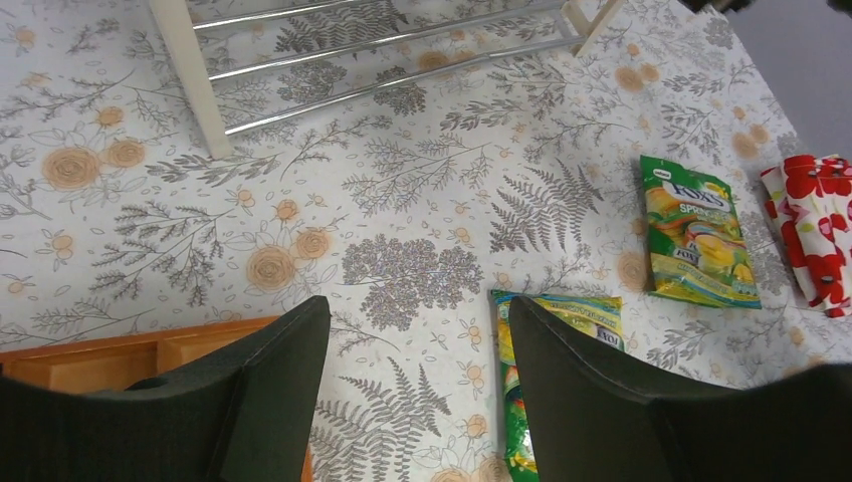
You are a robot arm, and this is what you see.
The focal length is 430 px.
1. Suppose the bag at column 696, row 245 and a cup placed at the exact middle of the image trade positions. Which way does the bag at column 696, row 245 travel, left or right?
left
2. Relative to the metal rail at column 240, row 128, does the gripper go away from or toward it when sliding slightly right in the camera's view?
away from
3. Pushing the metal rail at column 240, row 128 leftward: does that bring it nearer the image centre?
no
